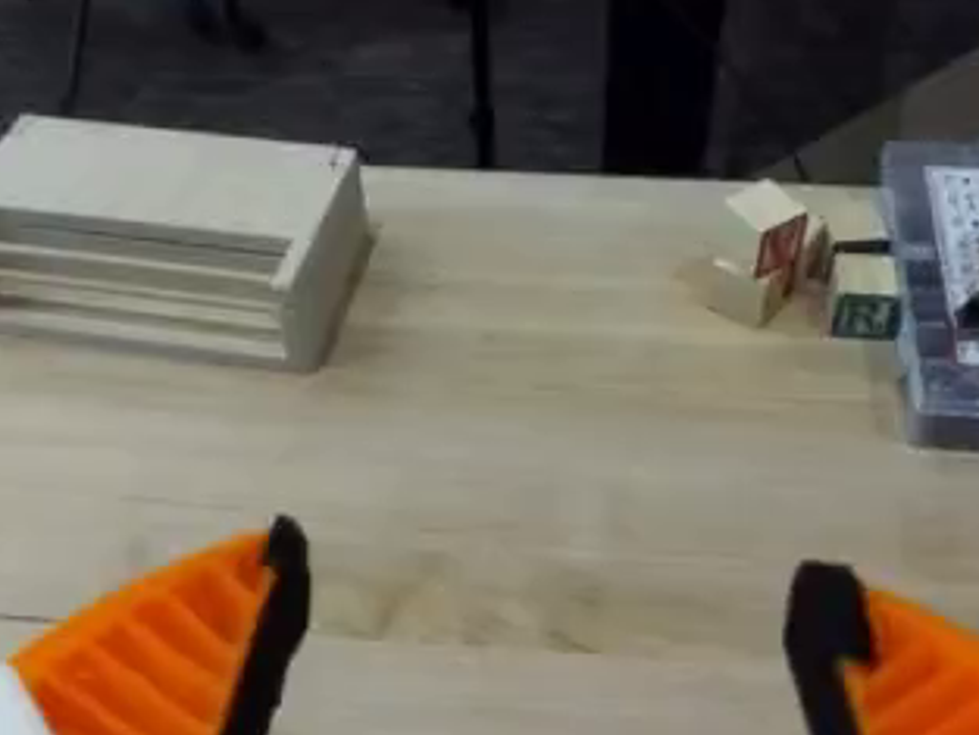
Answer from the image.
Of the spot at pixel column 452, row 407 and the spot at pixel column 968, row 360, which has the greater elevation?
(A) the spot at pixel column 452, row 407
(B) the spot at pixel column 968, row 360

B

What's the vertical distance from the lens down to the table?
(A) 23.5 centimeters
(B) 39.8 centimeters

B

